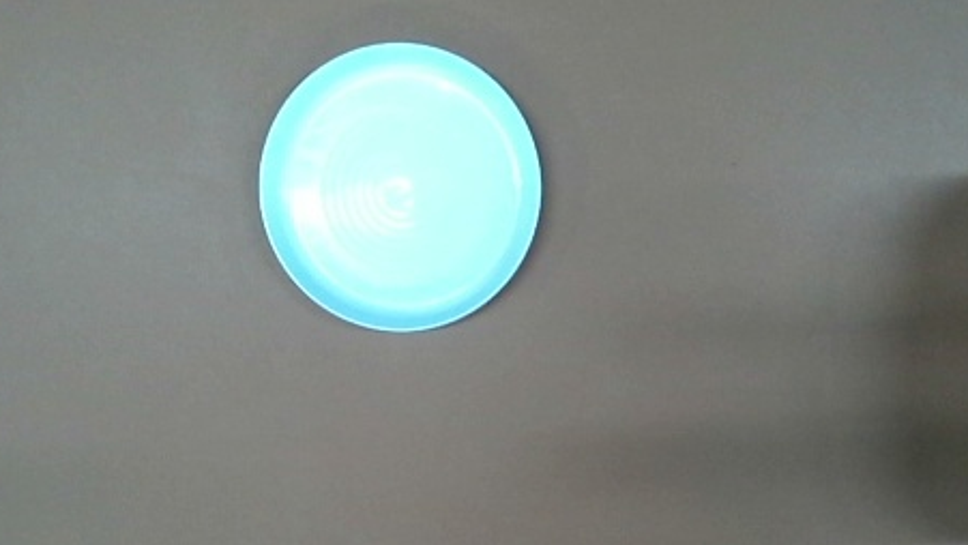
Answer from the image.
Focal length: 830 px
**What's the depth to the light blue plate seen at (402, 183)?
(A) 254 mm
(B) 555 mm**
B

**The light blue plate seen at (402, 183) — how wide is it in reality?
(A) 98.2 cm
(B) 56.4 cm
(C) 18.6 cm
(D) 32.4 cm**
C

